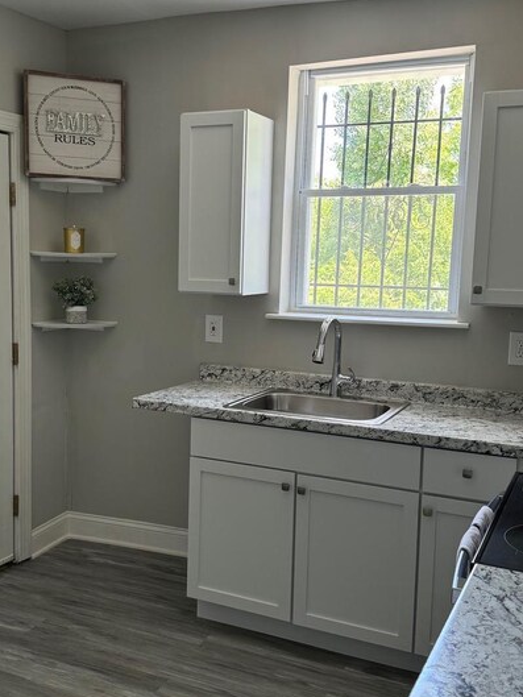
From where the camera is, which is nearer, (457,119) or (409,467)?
(409,467)

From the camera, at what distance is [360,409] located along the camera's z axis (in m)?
3.25

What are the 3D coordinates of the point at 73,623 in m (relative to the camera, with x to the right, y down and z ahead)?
(-0.76, 1.11, 3.09)

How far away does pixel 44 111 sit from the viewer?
3459mm

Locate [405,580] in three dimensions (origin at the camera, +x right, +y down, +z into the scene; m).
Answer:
(0.50, 0.81, 2.76)

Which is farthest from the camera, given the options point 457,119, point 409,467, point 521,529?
point 457,119

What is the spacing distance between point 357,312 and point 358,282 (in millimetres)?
135

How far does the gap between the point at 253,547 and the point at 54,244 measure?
1803 millimetres

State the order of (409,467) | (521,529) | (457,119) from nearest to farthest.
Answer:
(521,529) < (409,467) < (457,119)

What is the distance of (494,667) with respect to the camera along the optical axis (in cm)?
111

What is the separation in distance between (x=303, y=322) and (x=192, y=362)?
593mm

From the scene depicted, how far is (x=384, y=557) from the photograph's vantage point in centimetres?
280

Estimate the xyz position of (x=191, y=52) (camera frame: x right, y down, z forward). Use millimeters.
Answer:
(-322, -1361, 3545)

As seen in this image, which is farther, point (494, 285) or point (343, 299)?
point (343, 299)

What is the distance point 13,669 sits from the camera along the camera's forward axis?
2.72m

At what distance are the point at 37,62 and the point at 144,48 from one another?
0.51 m

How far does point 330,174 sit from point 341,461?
1354 millimetres

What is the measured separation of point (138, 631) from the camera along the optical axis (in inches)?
120

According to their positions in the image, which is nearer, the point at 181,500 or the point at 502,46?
the point at 502,46

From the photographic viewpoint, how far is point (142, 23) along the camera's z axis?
3.61 metres

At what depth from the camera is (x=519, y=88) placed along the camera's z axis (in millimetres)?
2994

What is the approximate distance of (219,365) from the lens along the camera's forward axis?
3.61 meters

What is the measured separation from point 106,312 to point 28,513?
1.05 metres
